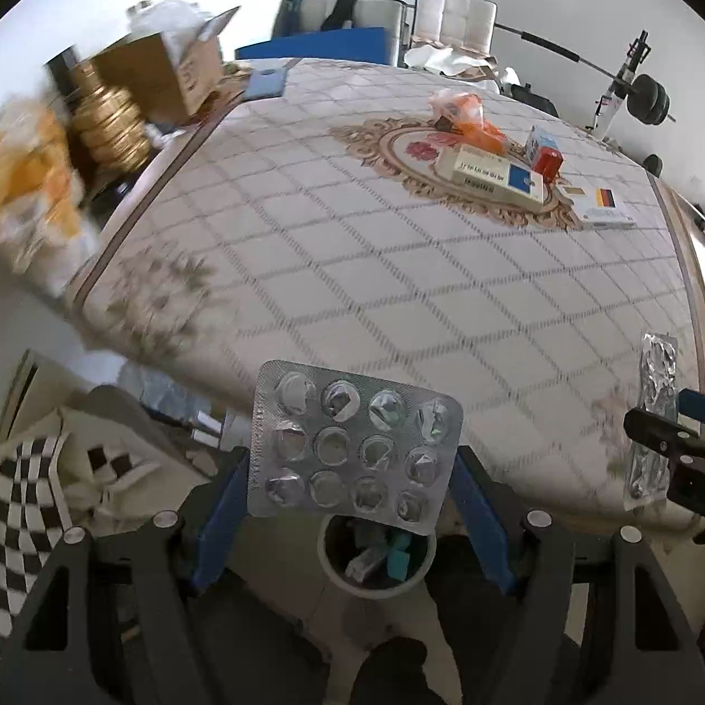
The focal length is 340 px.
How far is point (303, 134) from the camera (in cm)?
40.2
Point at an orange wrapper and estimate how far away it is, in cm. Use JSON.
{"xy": [465, 114], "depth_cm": 36.0}
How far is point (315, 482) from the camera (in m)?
0.120
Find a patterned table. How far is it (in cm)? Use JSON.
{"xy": [404, 272], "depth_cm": 31.8}
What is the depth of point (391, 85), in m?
0.469
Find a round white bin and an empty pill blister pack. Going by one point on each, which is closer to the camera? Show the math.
Round white bin: pixel (376, 558), depth ≈ 69.3 cm
Empty pill blister pack: pixel (351, 442), depth ≈ 12.5 cm
Depths: 12.5 < 69.3
Closer: empty pill blister pack
